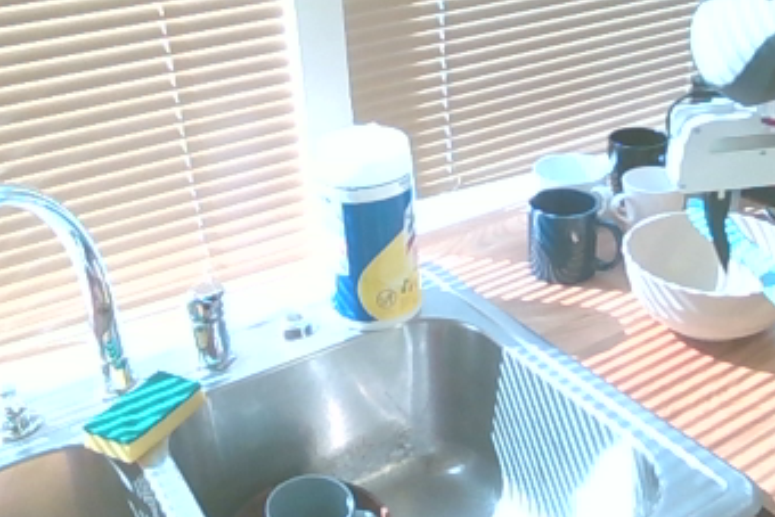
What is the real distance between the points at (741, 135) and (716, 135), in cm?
2.2
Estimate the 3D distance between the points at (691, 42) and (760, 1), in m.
0.075
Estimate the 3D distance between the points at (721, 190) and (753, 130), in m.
0.064
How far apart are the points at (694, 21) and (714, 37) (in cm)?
3.0
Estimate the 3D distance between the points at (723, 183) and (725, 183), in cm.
0.2
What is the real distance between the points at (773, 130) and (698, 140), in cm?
6.6
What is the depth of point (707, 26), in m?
0.639
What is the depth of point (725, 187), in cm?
81.8
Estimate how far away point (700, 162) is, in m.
0.799
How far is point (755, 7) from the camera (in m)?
0.597
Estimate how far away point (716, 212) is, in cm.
82.9
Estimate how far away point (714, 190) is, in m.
0.819
